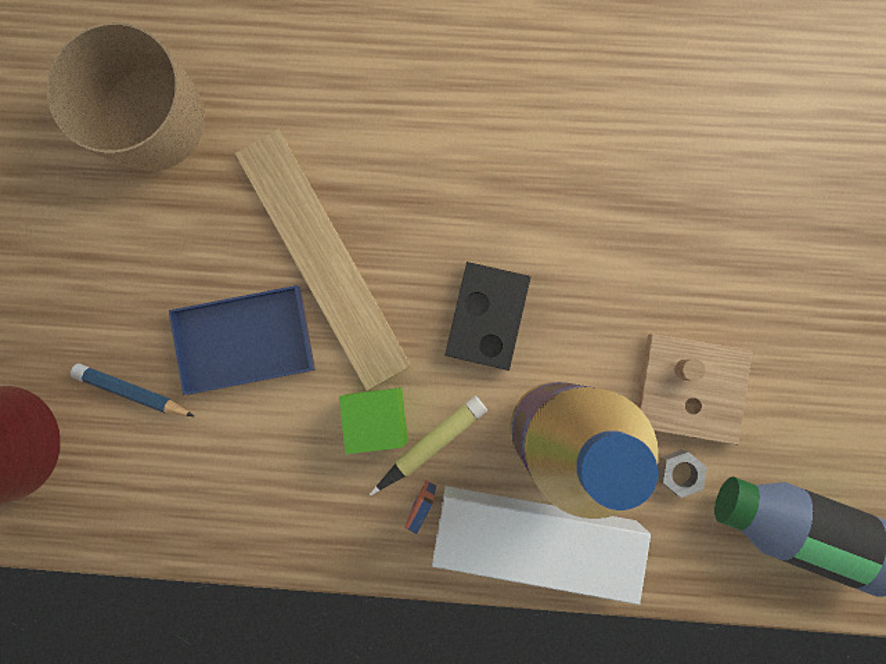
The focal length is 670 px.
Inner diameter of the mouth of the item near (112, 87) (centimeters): 8 cm
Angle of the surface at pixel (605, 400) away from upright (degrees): 26°
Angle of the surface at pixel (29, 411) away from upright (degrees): 0°
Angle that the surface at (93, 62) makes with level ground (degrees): 86°
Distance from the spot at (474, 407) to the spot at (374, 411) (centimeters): 7 cm
